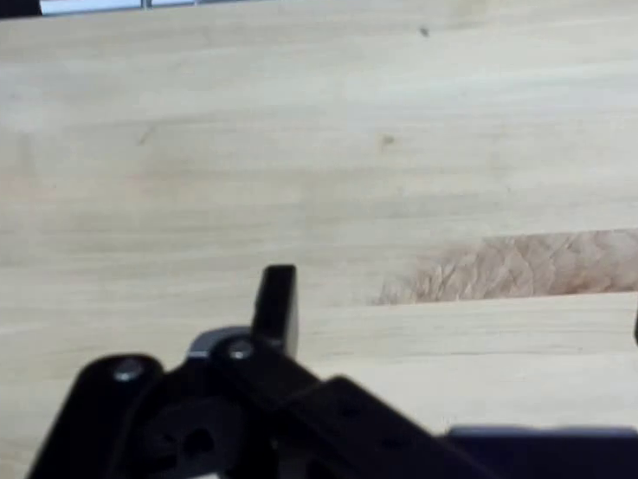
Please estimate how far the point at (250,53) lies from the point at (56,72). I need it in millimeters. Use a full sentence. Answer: A string stretched from the point at (250,53) to the point at (56,72) would measure 117 millimeters.
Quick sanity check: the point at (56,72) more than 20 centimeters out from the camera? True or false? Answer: True.
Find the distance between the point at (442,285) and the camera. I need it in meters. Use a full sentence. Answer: Relative to the camera, the point at (442,285) sits at a depth of 0.406 meters.
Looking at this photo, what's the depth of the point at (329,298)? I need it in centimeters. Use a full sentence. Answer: The z-distance from the camera to the point at (329,298) is 41.5 centimeters.
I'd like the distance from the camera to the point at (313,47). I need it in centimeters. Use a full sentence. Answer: Relative to the camera, the point at (313,47) sits at a depth of 36.8 centimeters.
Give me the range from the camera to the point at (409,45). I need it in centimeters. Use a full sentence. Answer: In camera coordinates, the point at (409,45) has a depth of 36.4 centimeters.
